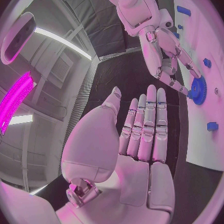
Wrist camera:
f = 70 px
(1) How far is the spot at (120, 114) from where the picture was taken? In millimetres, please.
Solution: About 819 mm.
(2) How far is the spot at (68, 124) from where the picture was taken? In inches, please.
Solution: About 62.4 in.
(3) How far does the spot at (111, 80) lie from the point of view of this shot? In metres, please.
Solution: About 1.109 m.
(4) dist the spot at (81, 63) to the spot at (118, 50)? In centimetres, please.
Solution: About 149.5 cm.
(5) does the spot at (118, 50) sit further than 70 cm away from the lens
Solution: Yes.
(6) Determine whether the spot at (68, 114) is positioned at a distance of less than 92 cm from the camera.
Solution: No.
